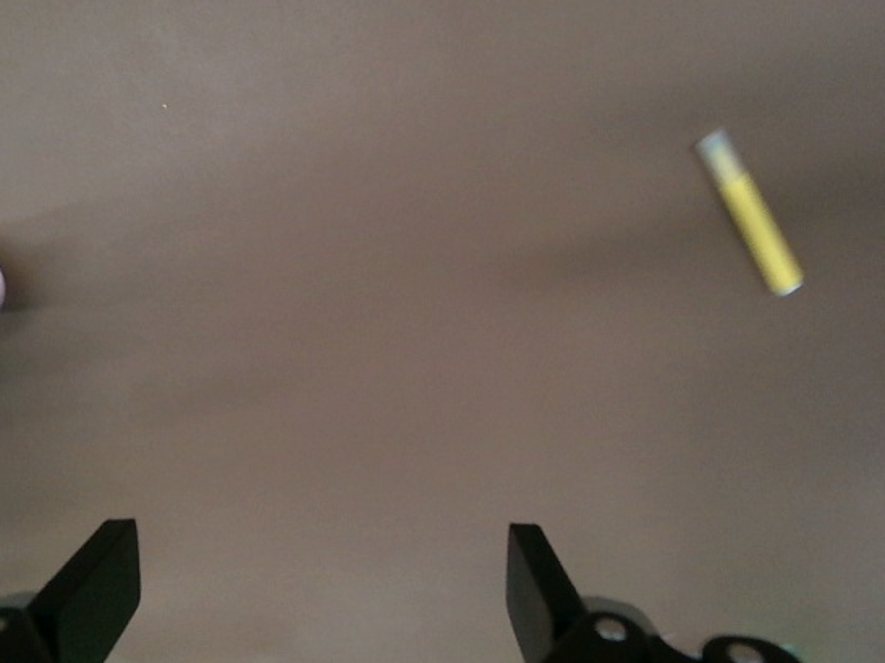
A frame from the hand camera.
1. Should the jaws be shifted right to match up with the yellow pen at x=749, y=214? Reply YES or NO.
YES.
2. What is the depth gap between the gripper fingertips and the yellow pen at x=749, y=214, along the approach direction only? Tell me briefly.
Looks like 28.4 centimetres.
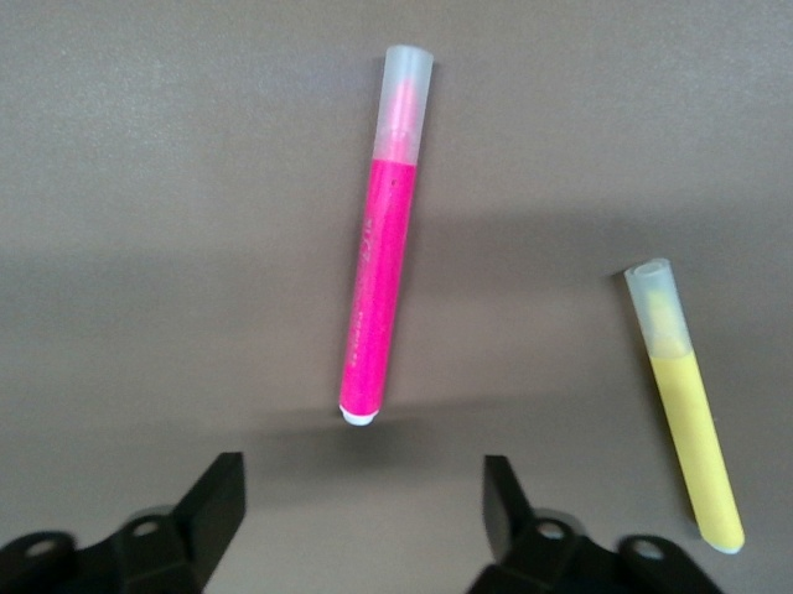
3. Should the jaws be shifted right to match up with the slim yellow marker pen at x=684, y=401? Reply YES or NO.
YES.
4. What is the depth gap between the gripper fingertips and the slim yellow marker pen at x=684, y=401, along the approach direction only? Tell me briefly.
Looks like 1.9 centimetres.
